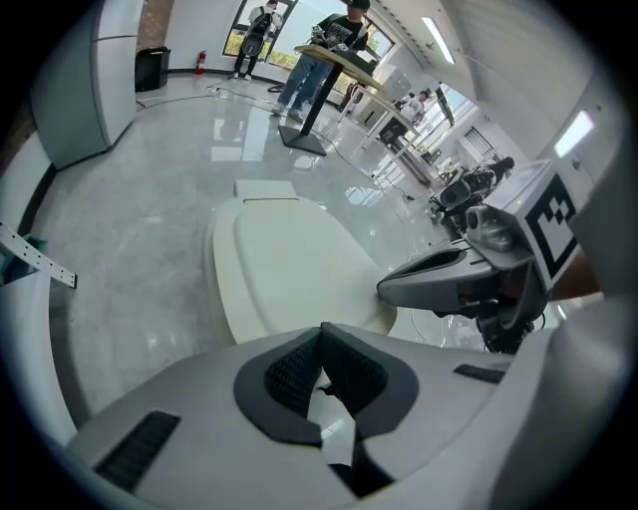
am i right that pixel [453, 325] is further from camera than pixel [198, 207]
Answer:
Yes.
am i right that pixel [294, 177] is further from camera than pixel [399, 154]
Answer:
No.
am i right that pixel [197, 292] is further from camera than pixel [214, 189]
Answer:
No.
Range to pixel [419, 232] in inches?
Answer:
It's about 57.2 inches away.
